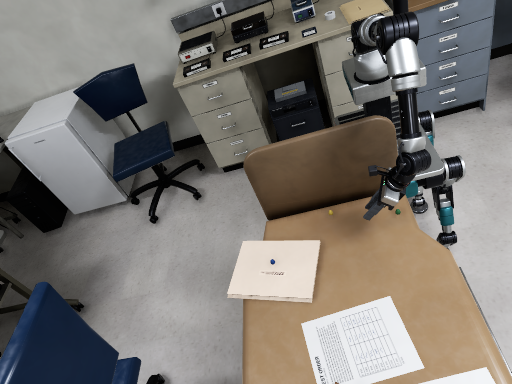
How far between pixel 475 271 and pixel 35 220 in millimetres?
3287

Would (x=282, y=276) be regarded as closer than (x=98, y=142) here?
Yes

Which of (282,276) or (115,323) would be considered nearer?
(282,276)

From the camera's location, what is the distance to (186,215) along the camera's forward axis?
2918 mm

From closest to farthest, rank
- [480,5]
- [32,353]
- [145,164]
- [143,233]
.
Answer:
[32,353], [480,5], [145,164], [143,233]

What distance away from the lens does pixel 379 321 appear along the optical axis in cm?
109.1

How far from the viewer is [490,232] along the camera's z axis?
202.4 cm

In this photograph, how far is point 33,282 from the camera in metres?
2.956

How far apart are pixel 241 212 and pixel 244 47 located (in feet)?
3.673

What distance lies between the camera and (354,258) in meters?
1.260

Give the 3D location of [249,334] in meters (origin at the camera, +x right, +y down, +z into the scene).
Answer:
(-0.020, 0.448, 1.194)

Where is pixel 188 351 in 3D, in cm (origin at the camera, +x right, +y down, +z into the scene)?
(-37.6, 88.9, 211.4)

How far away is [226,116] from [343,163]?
4.886 feet

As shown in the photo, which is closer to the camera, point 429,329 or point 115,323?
point 429,329

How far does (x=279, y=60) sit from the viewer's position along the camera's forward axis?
9.805 ft

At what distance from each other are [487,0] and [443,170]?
4.306 feet

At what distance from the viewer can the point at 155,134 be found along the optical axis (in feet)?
9.428

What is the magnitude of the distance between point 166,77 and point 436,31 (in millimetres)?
1987

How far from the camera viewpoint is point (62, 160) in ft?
9.570

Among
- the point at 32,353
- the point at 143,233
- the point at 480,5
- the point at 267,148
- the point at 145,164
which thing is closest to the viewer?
the point at 32,353

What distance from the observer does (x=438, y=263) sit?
115.4 centimetres

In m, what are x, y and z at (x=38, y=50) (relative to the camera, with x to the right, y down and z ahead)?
(-1.673, -1.089, 2.920)

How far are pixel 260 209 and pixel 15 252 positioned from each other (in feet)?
7.395
